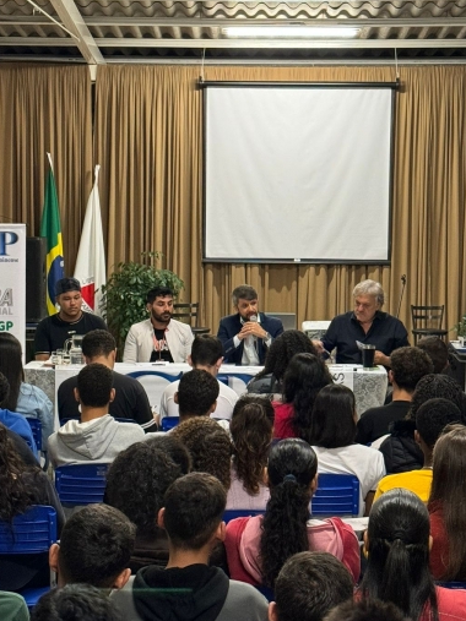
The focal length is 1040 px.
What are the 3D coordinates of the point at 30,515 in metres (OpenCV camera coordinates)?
(-0.64, 0.65, 3.27)

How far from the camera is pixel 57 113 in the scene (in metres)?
11.9

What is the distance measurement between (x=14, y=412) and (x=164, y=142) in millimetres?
7342

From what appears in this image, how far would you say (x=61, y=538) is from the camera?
7.88 feet

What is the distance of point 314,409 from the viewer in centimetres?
413

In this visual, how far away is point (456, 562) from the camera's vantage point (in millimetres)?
2918

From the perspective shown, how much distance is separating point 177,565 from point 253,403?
52.6 inches

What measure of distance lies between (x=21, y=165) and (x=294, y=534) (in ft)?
31.9

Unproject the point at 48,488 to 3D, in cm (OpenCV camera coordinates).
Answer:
(-62, 60, 349)

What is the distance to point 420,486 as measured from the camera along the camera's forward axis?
344cm

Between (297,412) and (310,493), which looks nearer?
(310,493)

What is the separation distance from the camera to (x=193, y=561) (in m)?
2.61

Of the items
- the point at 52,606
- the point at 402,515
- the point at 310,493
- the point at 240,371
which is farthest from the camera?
the point at 240,371

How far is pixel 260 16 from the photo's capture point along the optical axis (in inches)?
416

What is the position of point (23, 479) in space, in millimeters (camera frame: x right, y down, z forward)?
(-680, 551, 3363)

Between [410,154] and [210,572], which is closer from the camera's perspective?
[210,572]

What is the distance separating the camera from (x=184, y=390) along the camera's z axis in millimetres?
4503

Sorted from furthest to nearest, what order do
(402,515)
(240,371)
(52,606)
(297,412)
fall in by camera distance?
(240,371), (297,412), (402,515), (52,606)

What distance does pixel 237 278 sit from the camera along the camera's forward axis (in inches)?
468

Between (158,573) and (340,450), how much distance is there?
1.70m

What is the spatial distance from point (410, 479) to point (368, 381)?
3.48 meters

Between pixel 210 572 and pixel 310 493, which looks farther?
pixel 310 493

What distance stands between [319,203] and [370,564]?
944cm
